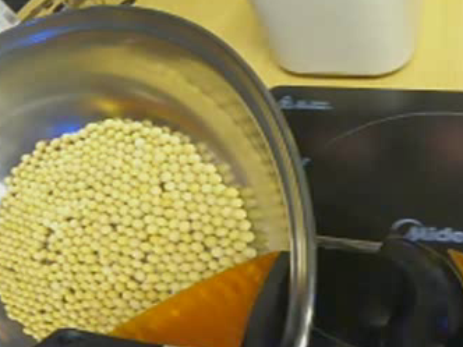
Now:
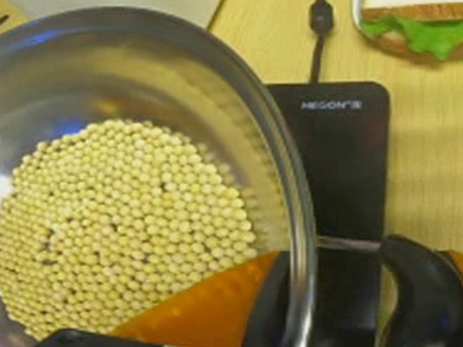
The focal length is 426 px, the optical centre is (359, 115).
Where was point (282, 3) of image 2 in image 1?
out of view
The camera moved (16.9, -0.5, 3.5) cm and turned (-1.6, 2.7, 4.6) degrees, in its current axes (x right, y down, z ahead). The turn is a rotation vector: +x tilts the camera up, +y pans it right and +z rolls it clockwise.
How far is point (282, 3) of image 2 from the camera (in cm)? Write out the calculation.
Match in image 1: out of view, so can't triangulate
Depth by eye ≈ 36.0 cm
